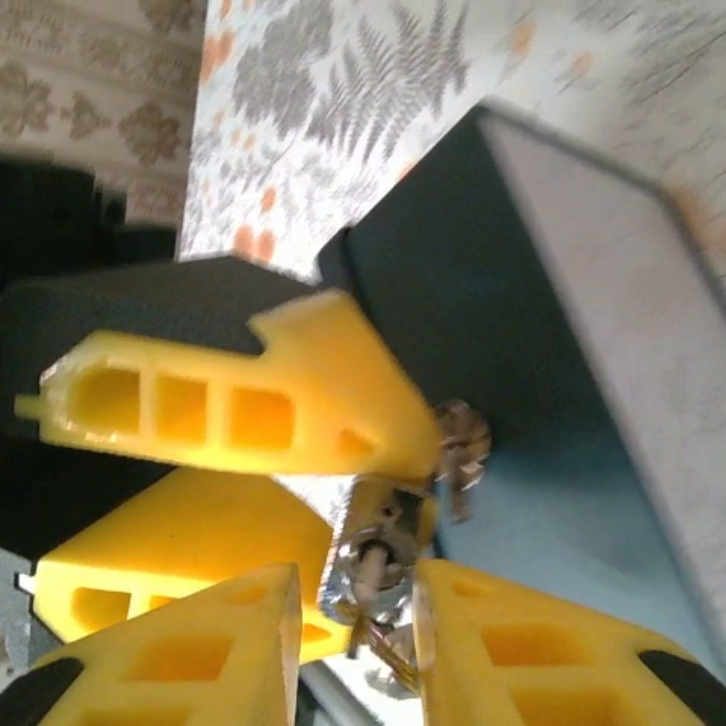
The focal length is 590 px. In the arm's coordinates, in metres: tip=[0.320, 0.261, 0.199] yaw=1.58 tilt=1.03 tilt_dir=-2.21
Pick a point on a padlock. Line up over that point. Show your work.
Padlock: at (390, 515)
Where the gripper would land: (384, 581)
Offset right in the picture ≈ 0.001 m
Offset up in the picture ≈ 0.011 m
Picture right, in the arm's axes = (cos(yaw), sin(yaw)) = (cos(1.58), sin(1.58)) = (-0.009, 1.000)
Picture up, in the arm's axes = (-sin(yaw), cos(yaw)) = (-1.000, -0.009)
Move = offset right * picture right + offset up * picture up = 0.001 * (-0.009, 1.000) + 0.011 * (-1.000, -0.009) = (-0.011, 0.001) m
Target = tip + move = (0.320, 0.261) + (-0.011, 0.001) = (0.309, 0.262) m
Length of the move = sqrt((-0.011)^2 + 0.001^2) = 0.011 m
Already lined up (within 0.02 m)? 0.011 < 0.02, so yes
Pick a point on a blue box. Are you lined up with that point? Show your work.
Blue box: at (587, 348)
Where the gripper would land: (384, 581)
Offset right in the picture ≈ 0.004 m
Offset up in the picture ≈ 0.041 m
Picture right, in the arm's axes = (cos(yaw), sin(yaw)) = (cos(1.58), sin(1.58)) = (-0.009, 1.000)
Picture up, in the arm's axes = (-sin(yaw), cos(yaw)) = (-1.000, -0.009)
Move = offset right * picture right + offset up * picture up = 0.004 * (-0.009, 1.000) + 0.041 * (-1.000, -0.009) = (-0.041, 0.004) m
Target = tip + move = (0.320, 0.261) + (-0.041, 0.004) = (0.279, 0.265) m
Length of the move = sqrt((-0.041)^2 + 0.004^2) = 0.041 m
Lined up (within 0.02 m)? 0.041 >= 0.02, so no
